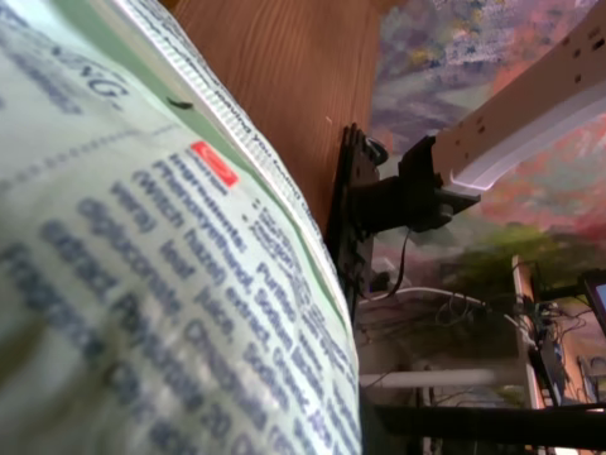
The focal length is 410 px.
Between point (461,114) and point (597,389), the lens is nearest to point (461,114).
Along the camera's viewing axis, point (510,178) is 1163 mm out.
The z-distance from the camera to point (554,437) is 274 mm.
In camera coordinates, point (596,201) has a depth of 1187 mm.
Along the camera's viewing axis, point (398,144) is 1126 mm out.
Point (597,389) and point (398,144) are 1738 mm apart.
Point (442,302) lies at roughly 1406 mm from the camera.
